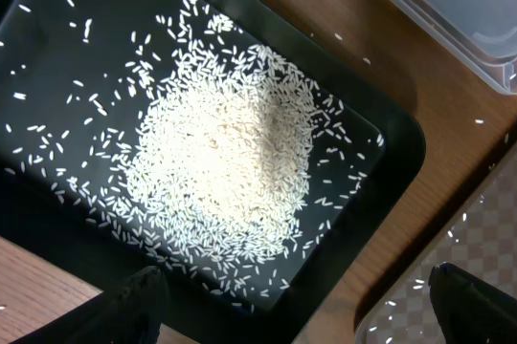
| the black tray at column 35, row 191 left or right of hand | left |
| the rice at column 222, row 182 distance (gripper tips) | 13 cm |
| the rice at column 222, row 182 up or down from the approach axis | down |
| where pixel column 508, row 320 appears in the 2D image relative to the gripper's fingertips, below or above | below |
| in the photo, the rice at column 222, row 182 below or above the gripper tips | above |
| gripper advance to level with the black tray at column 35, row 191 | 11 cm |
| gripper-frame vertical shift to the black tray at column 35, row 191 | down by 3 cm |
